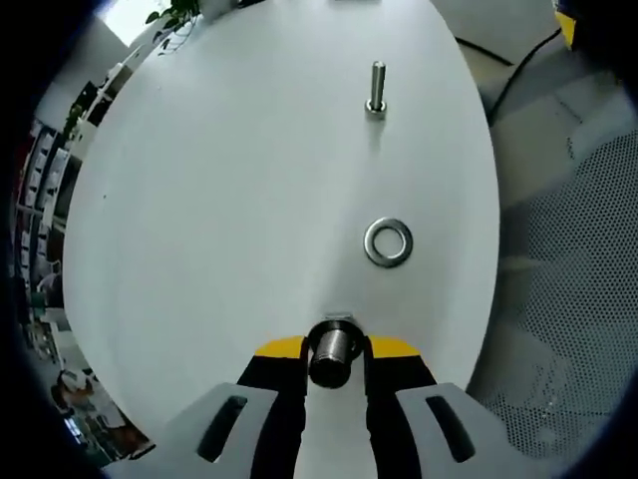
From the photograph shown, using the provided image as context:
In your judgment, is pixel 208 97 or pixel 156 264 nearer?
pixel 156 264

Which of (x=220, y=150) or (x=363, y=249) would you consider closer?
(x=363, y=249)

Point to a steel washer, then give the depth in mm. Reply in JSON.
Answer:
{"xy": [388, 242], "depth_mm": 157}

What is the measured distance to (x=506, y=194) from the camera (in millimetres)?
156

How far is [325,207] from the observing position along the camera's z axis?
0.17 m

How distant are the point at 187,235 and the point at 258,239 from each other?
86mm

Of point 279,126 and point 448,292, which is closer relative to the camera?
point 448,292

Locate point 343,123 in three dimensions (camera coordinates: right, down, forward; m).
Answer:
(0.011, -0.112, 0.174)

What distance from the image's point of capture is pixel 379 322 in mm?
151

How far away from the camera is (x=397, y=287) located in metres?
0.15

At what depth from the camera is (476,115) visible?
162 millimetres

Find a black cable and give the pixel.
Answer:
(525, 60)

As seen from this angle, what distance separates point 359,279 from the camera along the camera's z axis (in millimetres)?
156

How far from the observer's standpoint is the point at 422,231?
0.15 meters

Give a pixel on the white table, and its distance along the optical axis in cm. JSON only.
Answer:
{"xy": [219, 220], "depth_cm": 17.5}

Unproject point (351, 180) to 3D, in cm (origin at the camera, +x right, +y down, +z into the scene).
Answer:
(1.6, -5.2, 16.6)

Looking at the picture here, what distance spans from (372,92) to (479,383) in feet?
0.93

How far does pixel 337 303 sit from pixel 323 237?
0.05 m

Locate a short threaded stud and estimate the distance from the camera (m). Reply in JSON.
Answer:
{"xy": [333, 349], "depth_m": 0.090}

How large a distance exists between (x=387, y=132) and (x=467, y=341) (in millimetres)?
198

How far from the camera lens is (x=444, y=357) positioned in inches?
5.54
